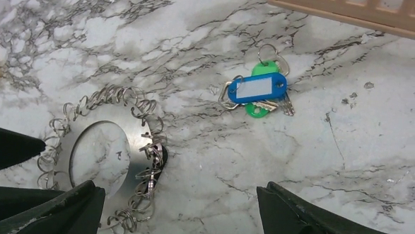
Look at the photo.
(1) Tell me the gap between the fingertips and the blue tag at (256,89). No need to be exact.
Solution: 5 inches.
